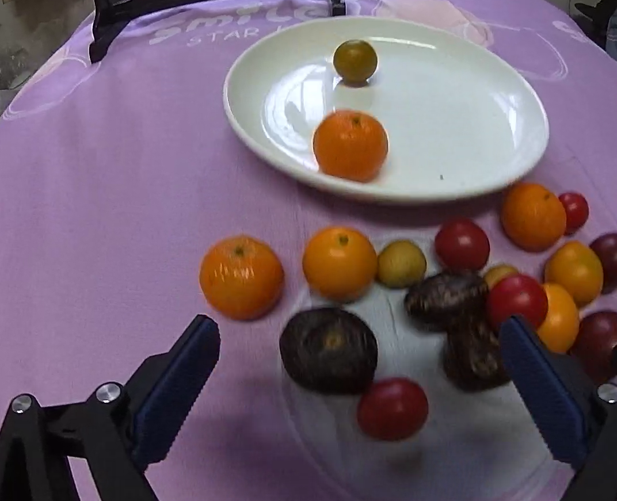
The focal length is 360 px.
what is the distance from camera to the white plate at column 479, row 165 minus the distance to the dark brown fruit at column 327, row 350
approx. 0.072 metres
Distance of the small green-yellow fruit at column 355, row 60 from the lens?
approx. 0.262 metres
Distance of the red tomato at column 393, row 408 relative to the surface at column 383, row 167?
approx. 0.153 metres
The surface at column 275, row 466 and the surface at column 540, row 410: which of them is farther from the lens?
the surface at column 275, row 466
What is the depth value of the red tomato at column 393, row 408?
approx. 0.133 metres
